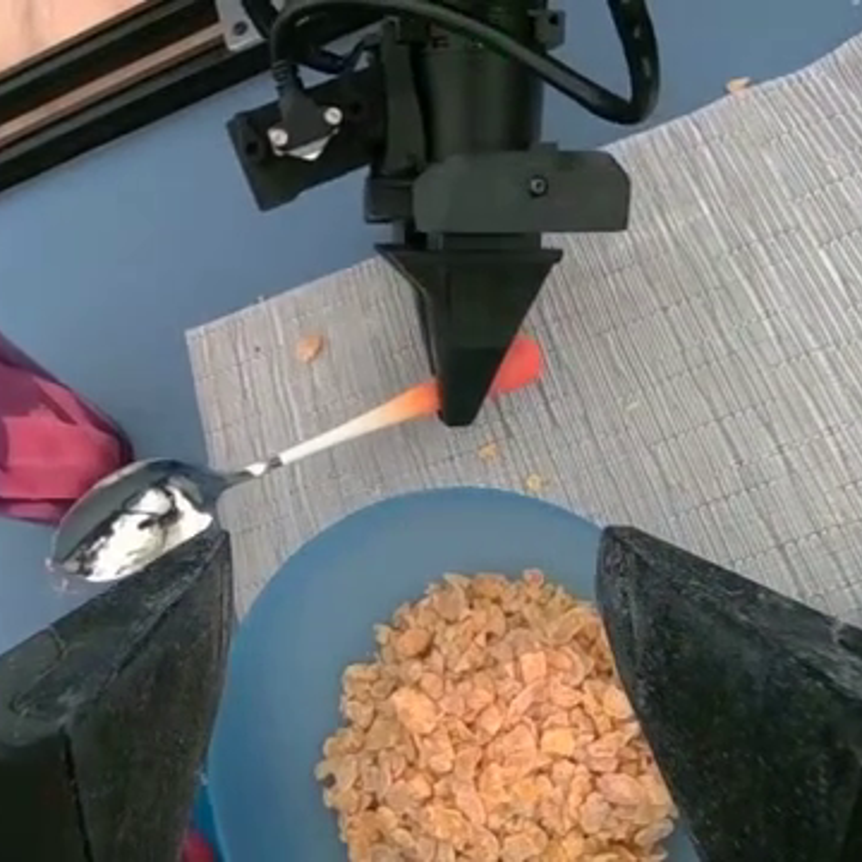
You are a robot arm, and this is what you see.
| side offset the orange-handled spoon at (276, 456) | Left by 48 mm |
| camera depth of the orange-handled spoon at (276, 456) | 377 mm |
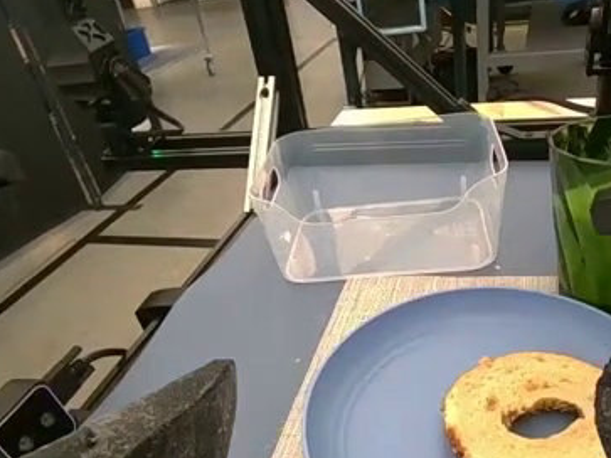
| side offset the bagel at (539, 426) | Right by 82 mm |
| camera depth of the bagel at (539, 426) | 280 mm |
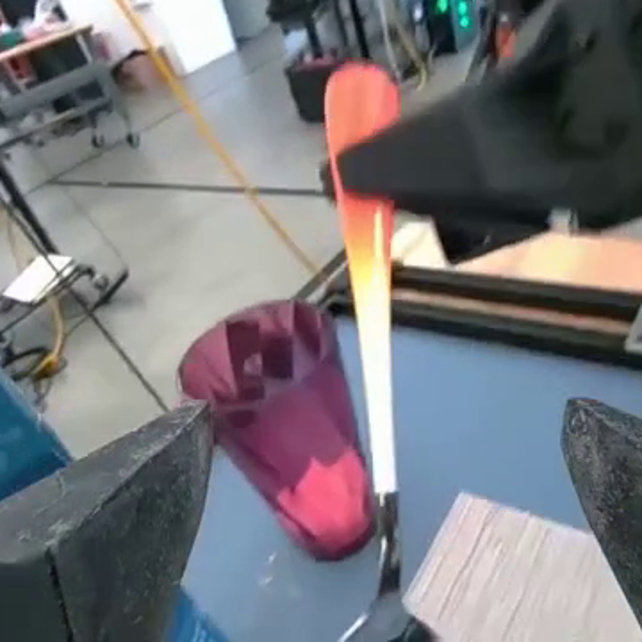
| side offset the spoon at (362, 248) | Left by 7 mm |
| camera depth of the spoon at (362, 248) | 148 mm |
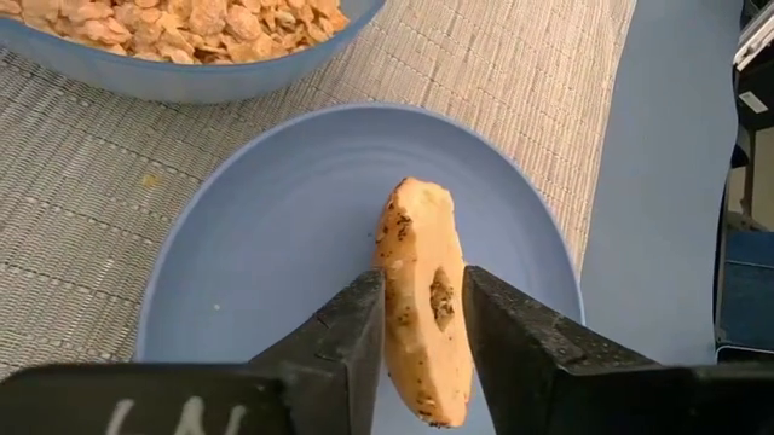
| side offset the light-blue plate at (266, 230) | Left by 62 mm |
| camera depth of the light-blue plate at (266, 230) | 163 mm |
